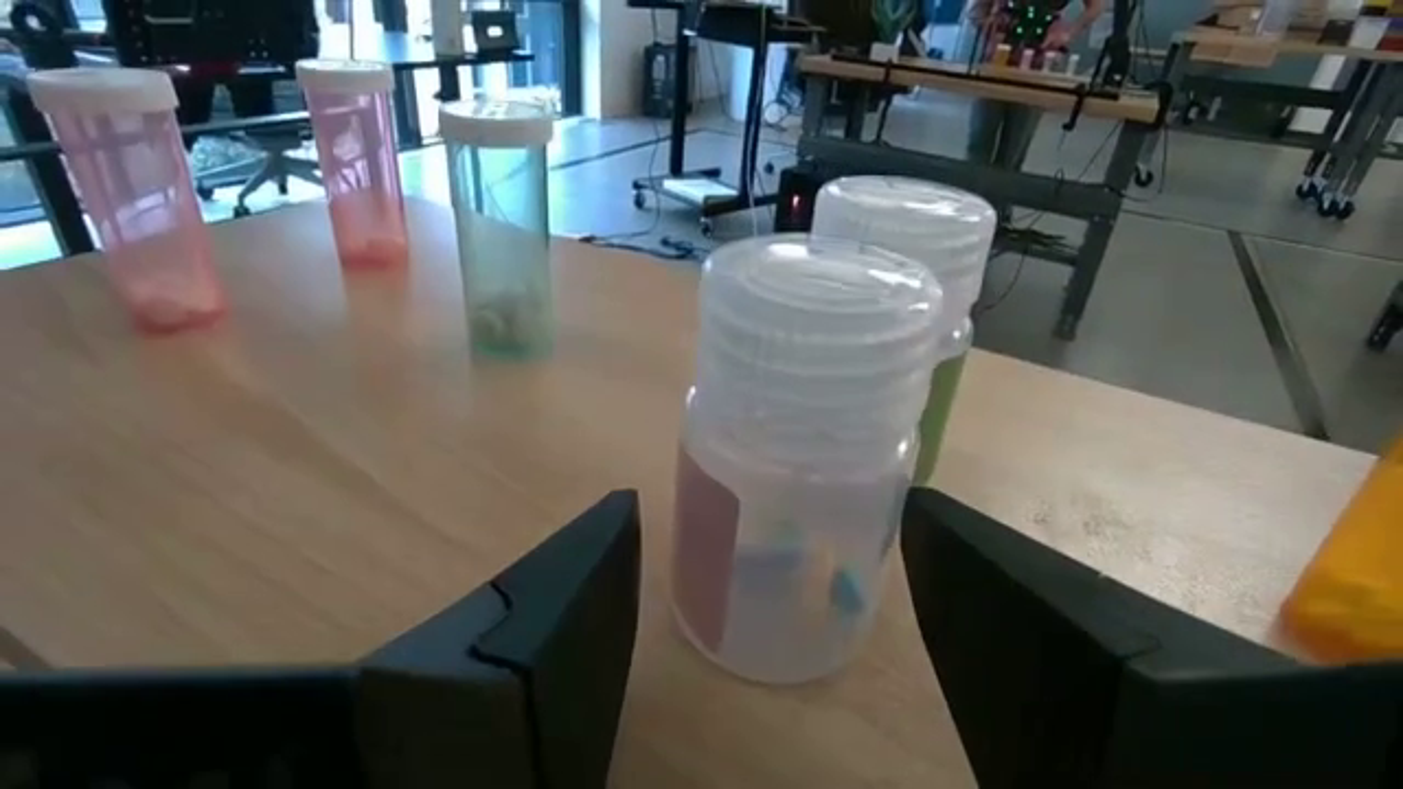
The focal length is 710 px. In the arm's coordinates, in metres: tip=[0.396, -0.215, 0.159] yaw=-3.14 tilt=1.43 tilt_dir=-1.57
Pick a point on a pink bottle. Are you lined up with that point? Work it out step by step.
Pink bottle: pixel (110, 106)
Going straight down, the gripper lands at: (786, 517)
Offset right in the picture ≈ -0.153 m
Offset up in the picture ≈ 0.085 m
Picture right, in the arm's axes = (cos(yaw), sin(yaw)) = (cos(-3.14), sin(-3.14)) = (-1.000, -0.002)
Picture up, in the arm's axes = (-sin(yaw), cos(yaw)) = (0.002, -1.000)
Move = offset right × picture right + offset up × picture up = -0.153 × (-1.000, -0.002) + 0.085 × (0.002, -1.000) = (0.153, -0.085) m
New position = tip + move = (0.396, -0.215) + (0.153, -0.085) = (0.549, -0.300) m
Distance to move = √(0.153² + (-0.085)²) = 0.175 m
Lined up (within 0.02 m)? 0.175 ≥ 0.02, so no
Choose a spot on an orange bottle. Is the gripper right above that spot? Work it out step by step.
Orange bottle: pixel (1342, 612)
Going straight down, the gripper lands at: (786, 517)
Offset right in the picture ≈ 0.096 m
Offset up in the picture ≈ 0.001 m
Picture right, in the arm's axes = (cos(yaw), sin(yaw)) = (cos(-3.14), sin(-3.14)) = (-1.000, -0.002)
Picture up, in the arm's axes = (-sin(yaw), cos(yaw)) = (0.002, -1.000)
Move = offset right × picture right + offset up × picture up = 0.096 × (-1.000, -0.002) + 0.001 × (0.002, -1.000) = (-0.096, -0.001) m
New position = tip + move = (0.396, -0.215) + (-0.096, -0.001) = (0.300, -0.216) m
Distance to move = √((-0.096)² + (-0.001)²) = 0.096 m
Lined up (within 0.02 m)? 0.096 ≥ 0.02, so no
